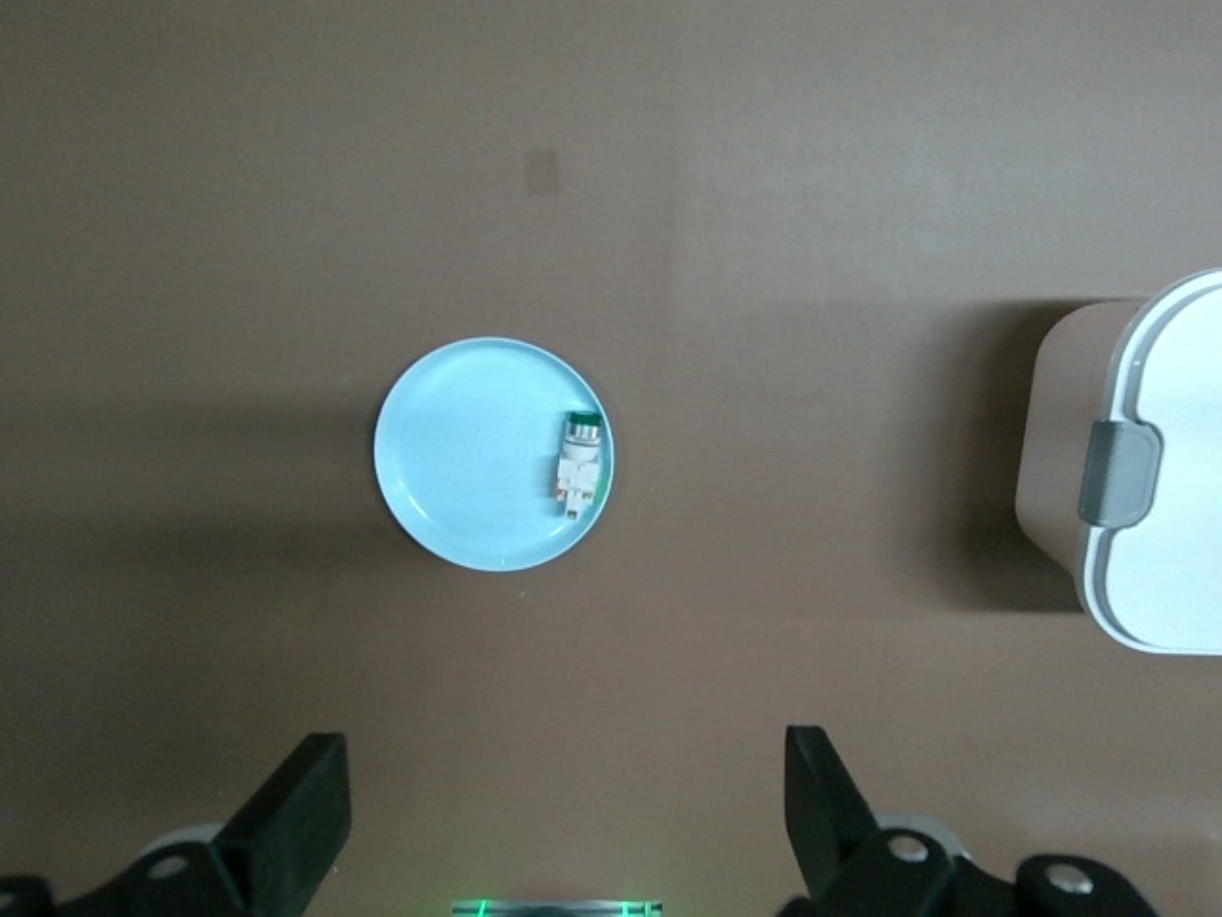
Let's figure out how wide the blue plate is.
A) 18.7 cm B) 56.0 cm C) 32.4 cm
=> A
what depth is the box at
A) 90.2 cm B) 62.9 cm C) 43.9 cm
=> C
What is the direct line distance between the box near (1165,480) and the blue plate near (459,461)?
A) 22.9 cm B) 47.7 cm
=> B
